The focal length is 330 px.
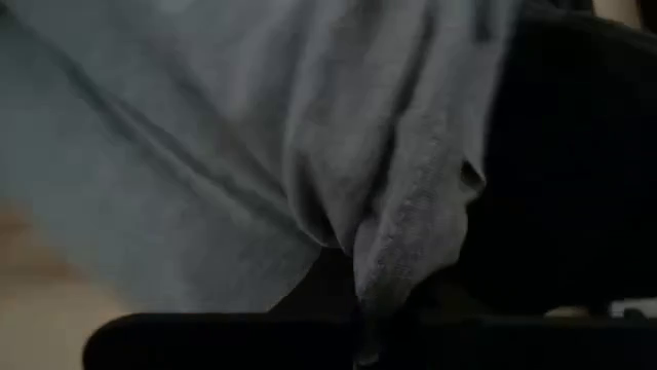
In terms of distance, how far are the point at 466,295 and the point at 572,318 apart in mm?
30

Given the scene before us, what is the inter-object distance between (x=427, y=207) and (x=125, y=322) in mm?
66

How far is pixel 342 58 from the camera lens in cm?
10.0

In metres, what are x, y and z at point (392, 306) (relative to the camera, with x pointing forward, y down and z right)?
(0.070, 0.025, 0.013)

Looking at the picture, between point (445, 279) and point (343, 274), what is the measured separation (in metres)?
0.022

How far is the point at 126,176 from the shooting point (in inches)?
6.92

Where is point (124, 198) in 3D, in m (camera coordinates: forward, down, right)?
(0.176, 0.007, -0.109)

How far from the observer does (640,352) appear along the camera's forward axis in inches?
1.39

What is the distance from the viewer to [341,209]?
0.095 metres

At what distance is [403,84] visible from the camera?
9.2 centimetres

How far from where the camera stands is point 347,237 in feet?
0.318

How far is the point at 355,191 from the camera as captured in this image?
0.094 meters

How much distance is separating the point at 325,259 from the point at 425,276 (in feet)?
0.078

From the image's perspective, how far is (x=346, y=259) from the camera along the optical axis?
8.2 centimetres

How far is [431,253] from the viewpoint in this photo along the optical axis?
0.268ft

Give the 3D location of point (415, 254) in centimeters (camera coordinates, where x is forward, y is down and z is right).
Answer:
(7.9, 1.6, 2.0)
